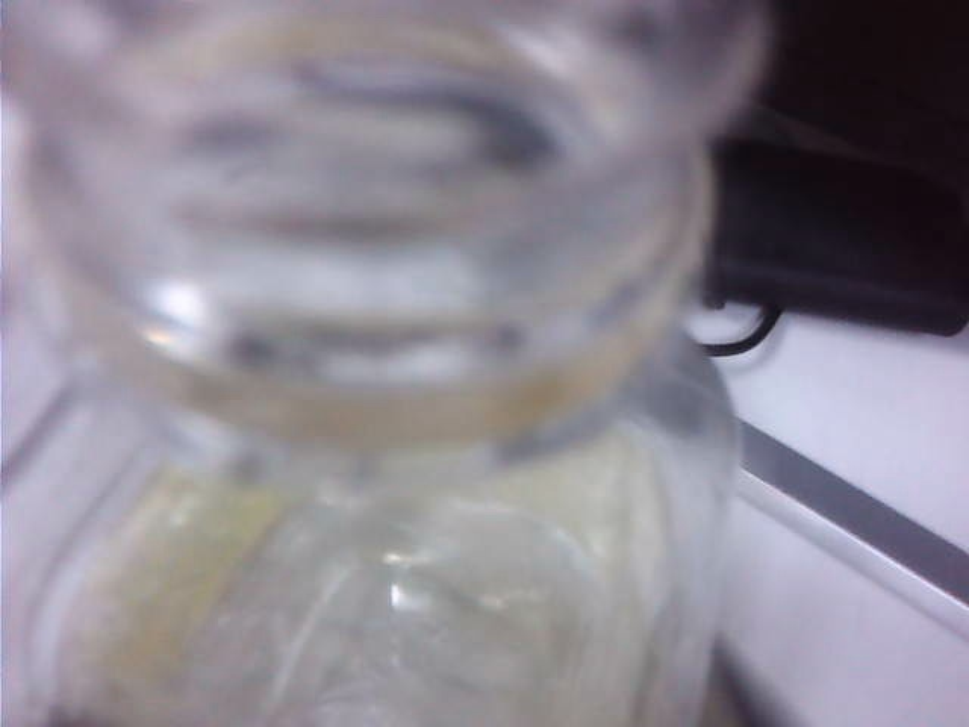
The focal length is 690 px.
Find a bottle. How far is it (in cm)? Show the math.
Position in the image: (392, 365)
Opposite edges: (12, 363), (707, 363)
Apparent size = 707 - 12 = 695 px
Real size ≈ 21.9 cm
Depth = focal length × real size / apparent size = 690 × 21.9 / 695 = 21.7 cm
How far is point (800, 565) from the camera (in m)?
0.196
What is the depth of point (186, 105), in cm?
27.7
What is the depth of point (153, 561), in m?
0.186
